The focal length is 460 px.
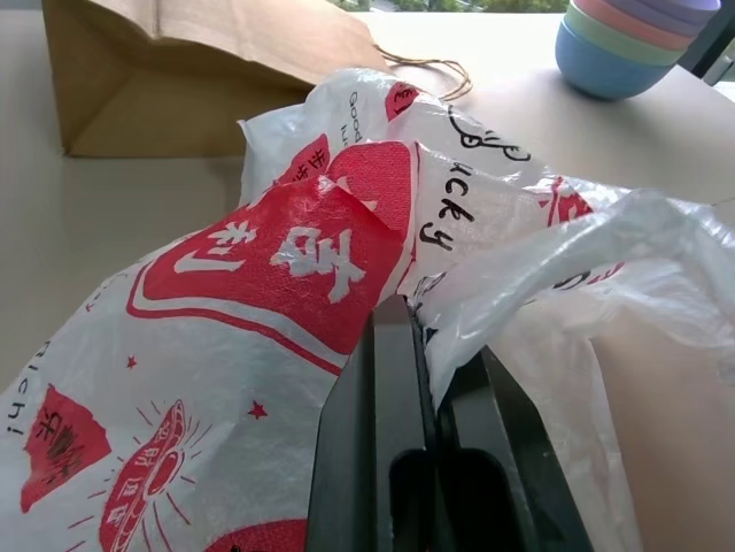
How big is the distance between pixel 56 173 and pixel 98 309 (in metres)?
0.15

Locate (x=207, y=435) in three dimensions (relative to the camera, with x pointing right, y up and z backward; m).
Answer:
(-0.036, -0.036, -0.102)

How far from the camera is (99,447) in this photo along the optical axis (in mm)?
124

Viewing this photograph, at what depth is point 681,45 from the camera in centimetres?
40.6

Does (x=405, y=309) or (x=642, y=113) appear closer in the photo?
(x=405, y=309)

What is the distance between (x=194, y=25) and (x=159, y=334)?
16.2cm

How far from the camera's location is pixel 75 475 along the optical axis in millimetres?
123

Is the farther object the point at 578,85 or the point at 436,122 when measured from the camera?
the point at 578,85

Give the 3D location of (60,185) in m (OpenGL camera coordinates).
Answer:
(-0.162, 0.048, -0.237)

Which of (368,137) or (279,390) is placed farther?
(368,137)

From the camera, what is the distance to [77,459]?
0.12 meters

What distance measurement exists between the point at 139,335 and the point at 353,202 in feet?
0.23

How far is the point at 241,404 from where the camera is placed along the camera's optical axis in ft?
0.33

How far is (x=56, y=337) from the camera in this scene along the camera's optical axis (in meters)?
0.14

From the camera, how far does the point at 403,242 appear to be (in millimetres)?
118

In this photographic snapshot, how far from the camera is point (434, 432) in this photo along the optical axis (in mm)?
62

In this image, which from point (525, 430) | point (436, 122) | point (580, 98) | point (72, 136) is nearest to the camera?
point (525, 430)

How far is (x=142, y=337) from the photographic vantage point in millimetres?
126

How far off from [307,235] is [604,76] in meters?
0.45

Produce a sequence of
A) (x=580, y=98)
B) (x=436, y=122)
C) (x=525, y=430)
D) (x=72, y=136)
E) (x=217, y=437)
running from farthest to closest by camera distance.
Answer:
(x=580, y=98)
(x=72, y=136)
(x=436, y=122)
(x=217, y=437)
(x=525, y=430)

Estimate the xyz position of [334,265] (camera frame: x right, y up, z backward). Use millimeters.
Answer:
(-8, 3, -119)

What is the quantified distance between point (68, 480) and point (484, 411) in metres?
0.12

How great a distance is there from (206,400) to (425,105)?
0.11 metres
